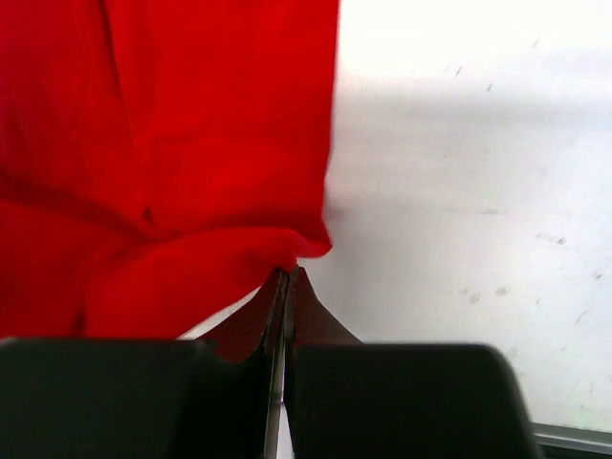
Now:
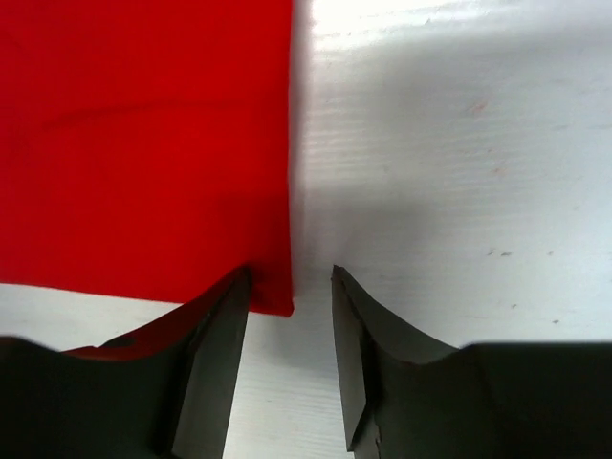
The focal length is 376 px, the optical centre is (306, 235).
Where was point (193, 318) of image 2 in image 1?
on the gripper
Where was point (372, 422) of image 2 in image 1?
on the gripper
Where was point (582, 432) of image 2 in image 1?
on the gripper
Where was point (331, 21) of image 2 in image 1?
out of view
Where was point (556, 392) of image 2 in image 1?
on the gripper
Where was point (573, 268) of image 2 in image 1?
[505, 31]
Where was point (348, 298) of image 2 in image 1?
on the gripper
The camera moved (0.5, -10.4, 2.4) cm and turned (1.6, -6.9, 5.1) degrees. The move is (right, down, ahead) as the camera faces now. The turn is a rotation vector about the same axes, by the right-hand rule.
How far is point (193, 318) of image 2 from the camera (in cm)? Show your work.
Match in image 1: it moves with the camera, so can't triangulate
Depth by eye ≈ 9.1 cm
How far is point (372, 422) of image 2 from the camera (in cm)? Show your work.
Match in image 1: it moves with the camera, so can't triangulate
Depth by eye ≈ 6.7 cm
